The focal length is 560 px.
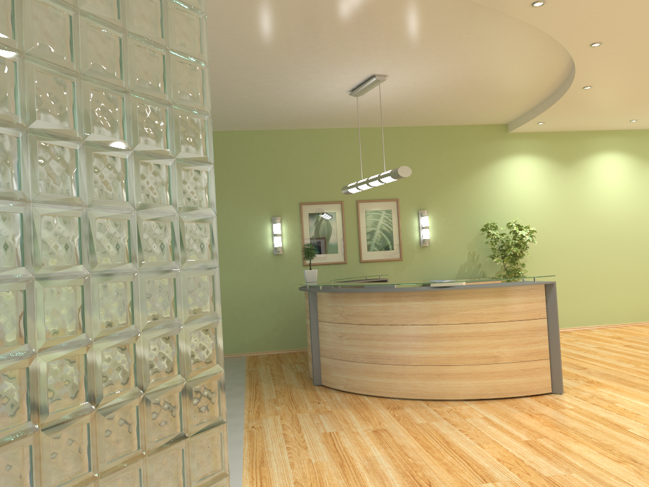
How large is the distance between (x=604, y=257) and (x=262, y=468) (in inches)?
306

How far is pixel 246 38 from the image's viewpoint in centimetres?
523

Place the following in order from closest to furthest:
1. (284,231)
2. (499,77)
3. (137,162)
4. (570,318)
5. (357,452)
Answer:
(137,162) < (357,452) < (499,77) < (284,231) < (570,318)

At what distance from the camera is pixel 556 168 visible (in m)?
9.46

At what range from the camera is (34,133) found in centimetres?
152

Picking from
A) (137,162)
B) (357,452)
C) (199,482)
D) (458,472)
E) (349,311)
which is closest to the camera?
(137,162)

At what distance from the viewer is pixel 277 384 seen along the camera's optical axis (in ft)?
21.3

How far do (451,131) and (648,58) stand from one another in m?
3.53

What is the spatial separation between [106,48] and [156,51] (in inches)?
9.0

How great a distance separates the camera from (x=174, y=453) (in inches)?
76.4

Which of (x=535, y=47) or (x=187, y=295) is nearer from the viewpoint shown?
(x=187, y=295)

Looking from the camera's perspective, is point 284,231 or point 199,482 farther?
point 284,231

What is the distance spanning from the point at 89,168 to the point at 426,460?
3.09 m

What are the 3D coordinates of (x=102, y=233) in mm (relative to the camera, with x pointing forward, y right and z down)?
(1732, -683, -32)

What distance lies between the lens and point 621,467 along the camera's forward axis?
354 centimetres

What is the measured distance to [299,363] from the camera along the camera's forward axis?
781 centimetres

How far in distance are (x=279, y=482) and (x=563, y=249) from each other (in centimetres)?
737

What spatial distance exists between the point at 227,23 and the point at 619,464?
448cm

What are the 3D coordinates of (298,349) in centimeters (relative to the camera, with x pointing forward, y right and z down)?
(876, -40, 165)

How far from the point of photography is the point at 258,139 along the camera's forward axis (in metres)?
8.81

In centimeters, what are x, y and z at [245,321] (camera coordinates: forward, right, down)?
(868, -122, 121)

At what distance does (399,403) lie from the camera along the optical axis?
5358 millimetres

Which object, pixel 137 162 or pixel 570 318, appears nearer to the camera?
pixel 137 162
